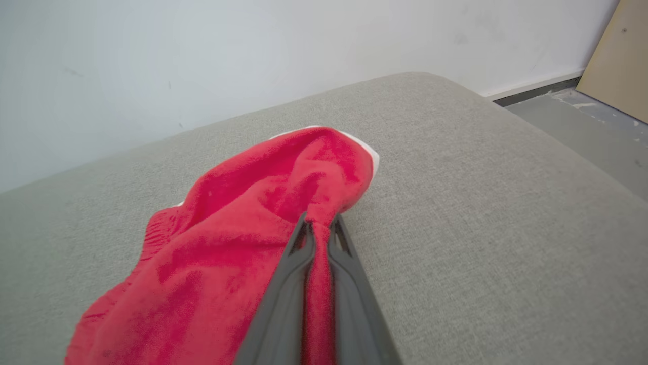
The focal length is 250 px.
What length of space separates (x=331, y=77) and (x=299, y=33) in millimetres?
131

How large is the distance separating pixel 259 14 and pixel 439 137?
1.507ft

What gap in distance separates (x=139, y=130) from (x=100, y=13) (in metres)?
0.244

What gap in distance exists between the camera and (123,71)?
19.61 inches

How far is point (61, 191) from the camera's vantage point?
0.301m

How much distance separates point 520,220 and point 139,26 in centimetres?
65.4

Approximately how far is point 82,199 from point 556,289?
437 millimetres

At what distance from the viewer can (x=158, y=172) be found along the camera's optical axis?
28.3 cm

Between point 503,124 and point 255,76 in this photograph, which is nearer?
point 503,124

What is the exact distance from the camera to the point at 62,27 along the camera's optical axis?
422 mm

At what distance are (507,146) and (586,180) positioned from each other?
0.065 meters

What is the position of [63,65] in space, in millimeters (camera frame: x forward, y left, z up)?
(459, 507, 233)

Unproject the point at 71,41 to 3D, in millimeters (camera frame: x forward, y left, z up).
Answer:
(440, 472, 269)

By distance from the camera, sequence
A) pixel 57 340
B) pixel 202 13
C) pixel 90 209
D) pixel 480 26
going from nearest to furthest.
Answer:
pixel 57 340
pixel 90 209
pixel 202 13
pixel 480 26

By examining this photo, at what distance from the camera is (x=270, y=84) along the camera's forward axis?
601 mm

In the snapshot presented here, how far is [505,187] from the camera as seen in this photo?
199 mm

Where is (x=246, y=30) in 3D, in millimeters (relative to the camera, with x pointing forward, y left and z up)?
(512, 158, 321)

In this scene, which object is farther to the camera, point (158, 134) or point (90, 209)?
point (158, 134)

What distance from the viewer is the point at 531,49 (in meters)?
0.744

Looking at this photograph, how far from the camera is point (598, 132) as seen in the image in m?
0.747

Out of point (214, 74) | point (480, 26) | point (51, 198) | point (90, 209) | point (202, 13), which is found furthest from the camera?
point (480, 26)

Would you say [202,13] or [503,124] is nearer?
[503,124]

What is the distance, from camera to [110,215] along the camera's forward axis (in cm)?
24.0
